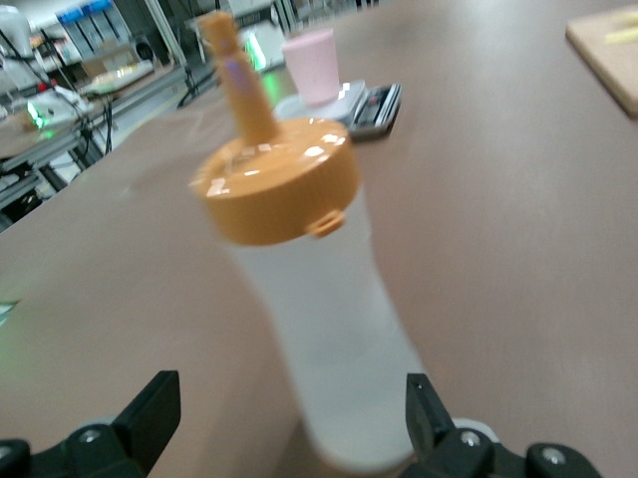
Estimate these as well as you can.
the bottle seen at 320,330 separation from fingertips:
1.0 inches.
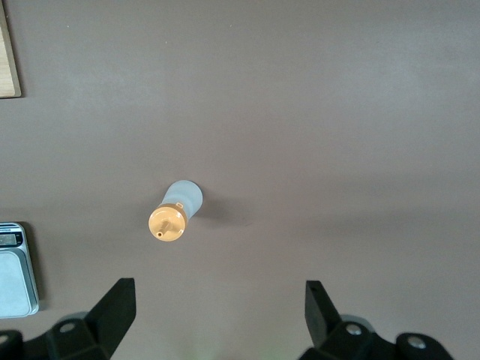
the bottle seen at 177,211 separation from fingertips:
10.5 inches.
